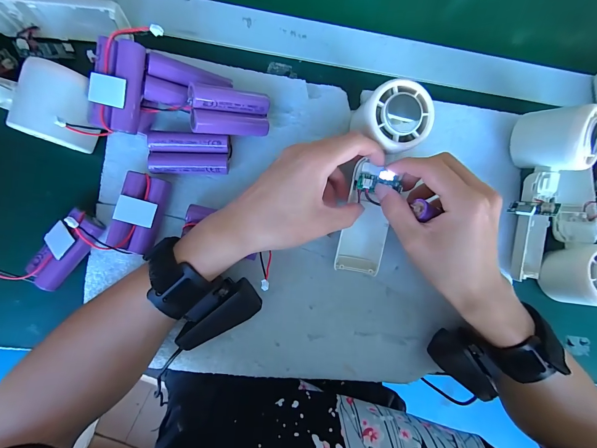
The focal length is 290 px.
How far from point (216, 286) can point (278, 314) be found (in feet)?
0.24

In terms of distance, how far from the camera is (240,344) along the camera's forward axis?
0.877 feet

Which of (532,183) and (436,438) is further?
(532,183)

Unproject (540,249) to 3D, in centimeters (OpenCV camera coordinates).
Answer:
(25.1, 2.7, 30.0)

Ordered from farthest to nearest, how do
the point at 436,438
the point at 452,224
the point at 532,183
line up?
the point at 532,183 → the point at 436,438 → the point at 452,224

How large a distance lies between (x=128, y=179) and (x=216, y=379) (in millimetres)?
291

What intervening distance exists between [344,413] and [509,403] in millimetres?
165

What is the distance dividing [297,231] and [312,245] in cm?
6.7

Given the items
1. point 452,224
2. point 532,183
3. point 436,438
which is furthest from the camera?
point 532,183

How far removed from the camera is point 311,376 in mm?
274

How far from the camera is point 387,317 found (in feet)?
0.94

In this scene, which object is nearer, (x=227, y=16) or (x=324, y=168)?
(x=324, y=168)

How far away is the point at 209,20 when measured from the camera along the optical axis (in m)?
0.28

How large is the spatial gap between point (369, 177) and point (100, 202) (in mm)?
239

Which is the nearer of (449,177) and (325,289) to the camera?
(449,177)

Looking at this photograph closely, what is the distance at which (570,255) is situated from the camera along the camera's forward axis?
282 millimetres

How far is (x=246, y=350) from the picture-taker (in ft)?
0.88

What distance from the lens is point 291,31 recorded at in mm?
286

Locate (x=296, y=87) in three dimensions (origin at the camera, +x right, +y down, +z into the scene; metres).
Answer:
(-0.002, -0.131, 0.277)

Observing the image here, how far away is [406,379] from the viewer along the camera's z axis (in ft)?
0.93

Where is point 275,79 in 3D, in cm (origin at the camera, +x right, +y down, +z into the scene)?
(-2.1, -13.7, 27.4)

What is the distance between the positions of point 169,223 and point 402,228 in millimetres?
201

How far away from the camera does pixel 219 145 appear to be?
24.9cm
